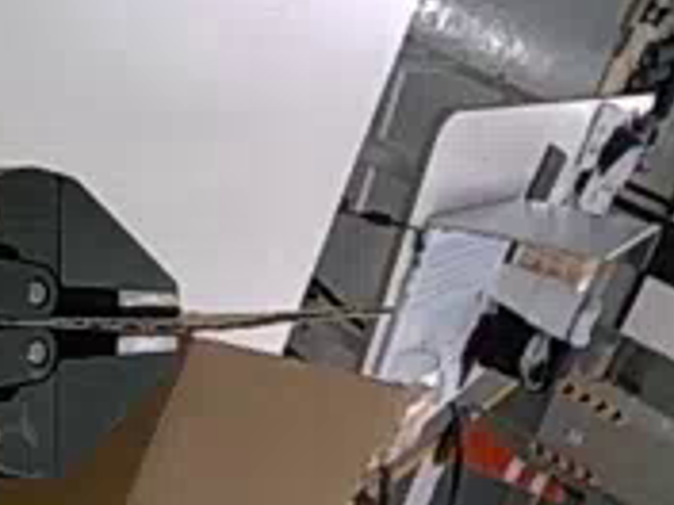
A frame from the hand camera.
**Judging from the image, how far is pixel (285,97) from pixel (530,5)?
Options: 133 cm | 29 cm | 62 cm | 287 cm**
287 cm

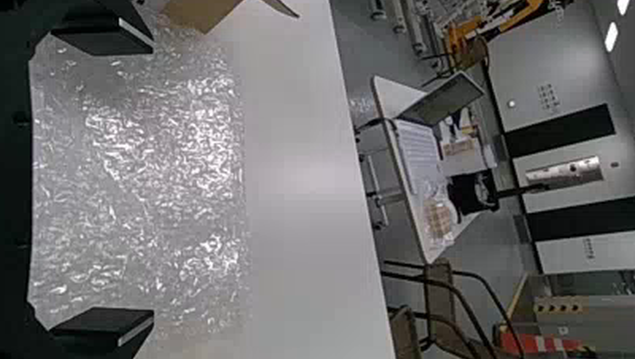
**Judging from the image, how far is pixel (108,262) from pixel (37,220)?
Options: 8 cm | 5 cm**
5 cm

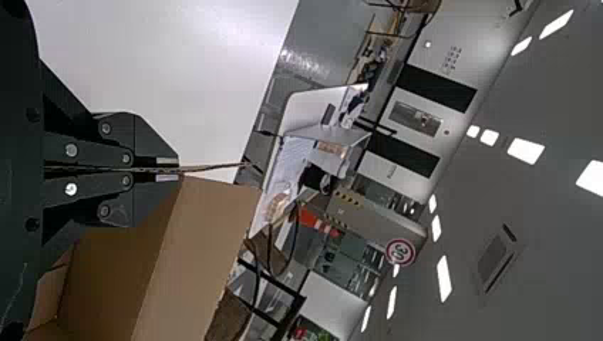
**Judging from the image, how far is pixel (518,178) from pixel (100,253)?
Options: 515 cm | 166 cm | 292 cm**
515 cm

